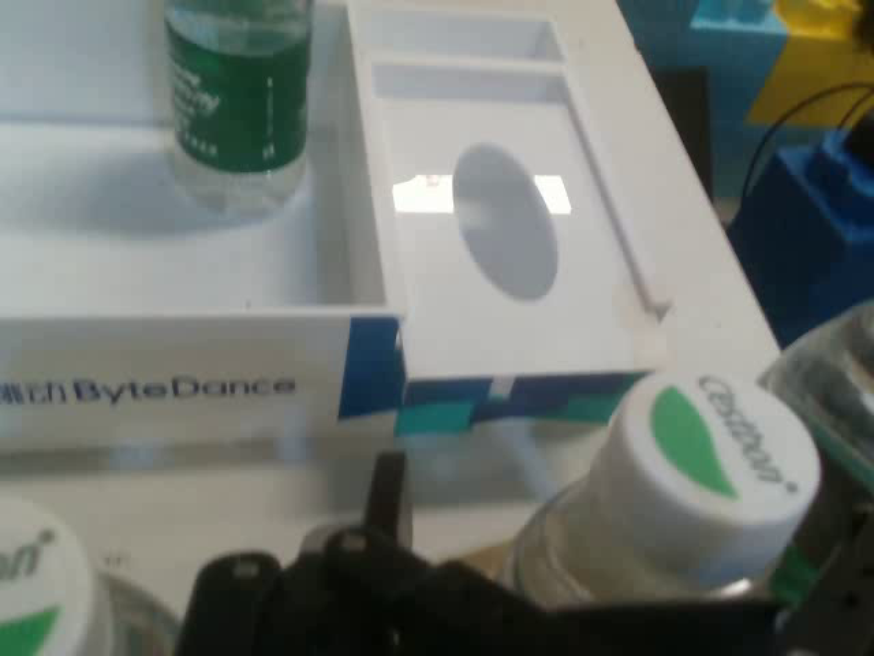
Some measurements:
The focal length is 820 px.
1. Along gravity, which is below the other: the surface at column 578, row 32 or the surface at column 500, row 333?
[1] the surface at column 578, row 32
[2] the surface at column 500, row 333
[1] the surface at column 578, row 32
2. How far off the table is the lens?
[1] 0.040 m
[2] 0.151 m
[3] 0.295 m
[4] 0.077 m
[3] 0.295 m
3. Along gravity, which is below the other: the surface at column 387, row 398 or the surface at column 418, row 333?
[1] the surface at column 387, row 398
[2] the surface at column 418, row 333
[1] the surface at column 387, row 398
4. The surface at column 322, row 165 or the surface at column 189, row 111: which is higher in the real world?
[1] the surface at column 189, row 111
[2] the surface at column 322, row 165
[1] the surface at column 189, row 111
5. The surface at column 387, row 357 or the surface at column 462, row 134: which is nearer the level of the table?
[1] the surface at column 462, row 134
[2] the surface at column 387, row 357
[2] the surface at column 387, row 357
